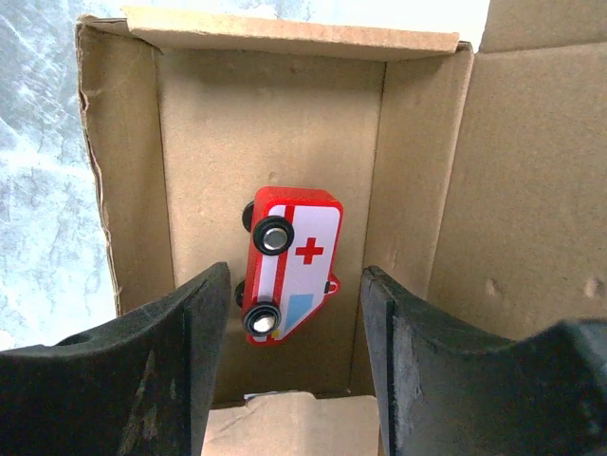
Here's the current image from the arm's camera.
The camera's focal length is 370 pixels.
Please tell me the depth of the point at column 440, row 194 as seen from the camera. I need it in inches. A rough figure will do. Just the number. 5
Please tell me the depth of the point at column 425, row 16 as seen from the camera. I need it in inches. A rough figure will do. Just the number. 6
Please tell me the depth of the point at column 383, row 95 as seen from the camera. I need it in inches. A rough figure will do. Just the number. 6
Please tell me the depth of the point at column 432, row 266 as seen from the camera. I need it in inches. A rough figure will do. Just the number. 5
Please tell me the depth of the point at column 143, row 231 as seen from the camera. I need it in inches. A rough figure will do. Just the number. 5
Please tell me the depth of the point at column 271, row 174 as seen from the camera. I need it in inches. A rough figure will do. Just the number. 6
